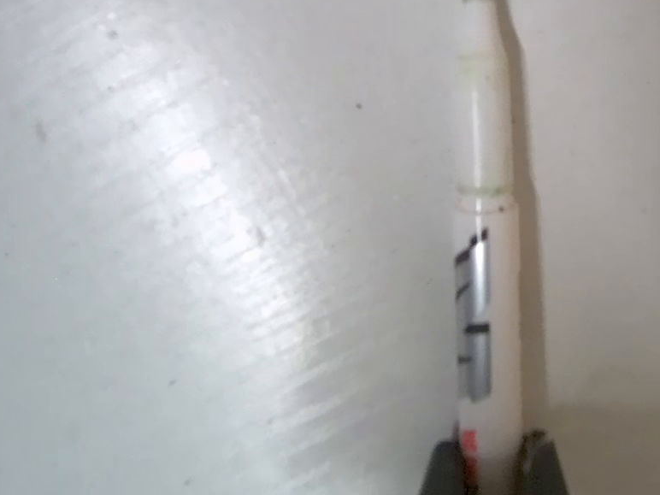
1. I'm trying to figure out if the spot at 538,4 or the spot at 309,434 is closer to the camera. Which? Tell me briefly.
Closer: the spot at 538,4
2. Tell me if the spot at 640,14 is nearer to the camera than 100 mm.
yep
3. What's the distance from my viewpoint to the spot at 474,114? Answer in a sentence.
I'd estimate 80 mm.
